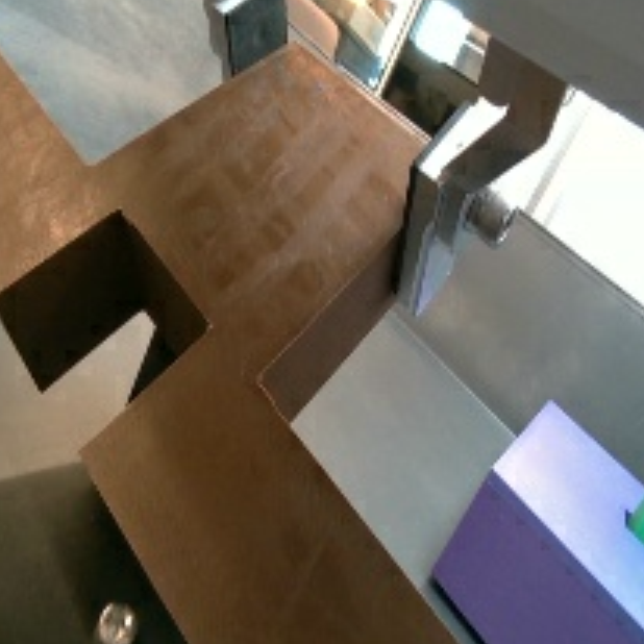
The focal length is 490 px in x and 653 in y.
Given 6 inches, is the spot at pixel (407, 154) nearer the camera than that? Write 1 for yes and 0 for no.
1
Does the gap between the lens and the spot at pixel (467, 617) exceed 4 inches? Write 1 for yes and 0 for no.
1
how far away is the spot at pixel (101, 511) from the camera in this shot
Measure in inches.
5.8
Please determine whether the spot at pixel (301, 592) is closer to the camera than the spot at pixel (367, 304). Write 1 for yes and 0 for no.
1
